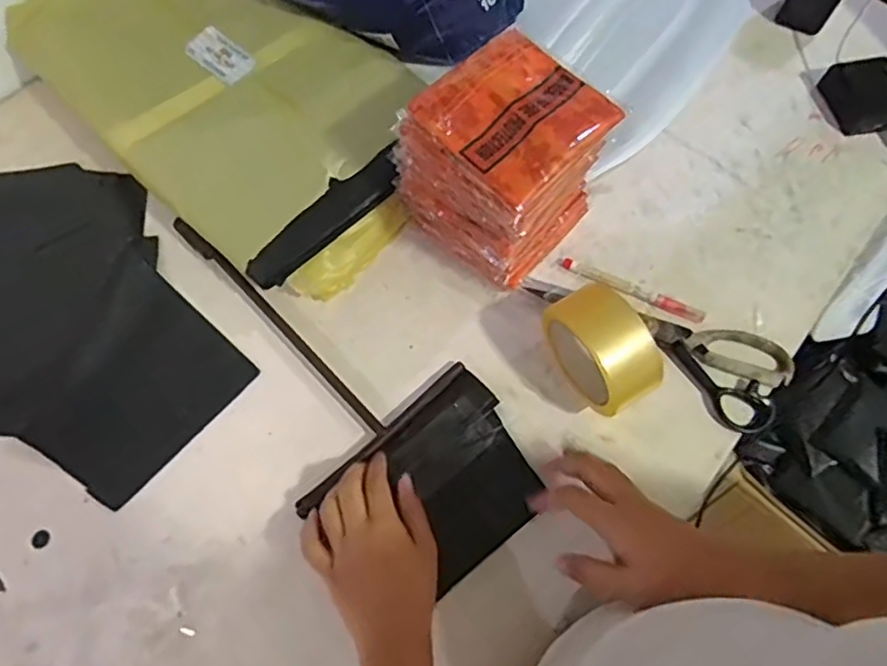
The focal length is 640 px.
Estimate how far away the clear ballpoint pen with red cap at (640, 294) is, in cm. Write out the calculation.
Edge pixels: (559, 260), (703, 320)
Physical span ≈ 15.0 cm
Span in pixels = √((703 - 559)² + (320 - 260)²) = 156 px
Distance = focal length · physical span / span in pixels = 640 · 15.0 / 156 = 61.5 cm
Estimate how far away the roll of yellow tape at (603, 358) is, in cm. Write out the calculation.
Edge pixels: (569, 294), (637, 400)
Physical span ≈ 10.5 cm
Span in pixels = √((637 - 569)² + (400 - 294)²) = 126 px
Distance = focal length · physical span / span in pixels = 640 · 10.5 / 126 = 53.3 cm
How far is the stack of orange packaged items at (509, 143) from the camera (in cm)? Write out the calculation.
Edge pixels: (563, 65), (434, 240)
Physical span ≈ 19.3 cm
Span in pixels = √((563 - 434)² + (240 - 65)²) = 217 px
Distance = focal length · physical span / span in pixels = 640 · 19.3 / 217 = 56.9 cm
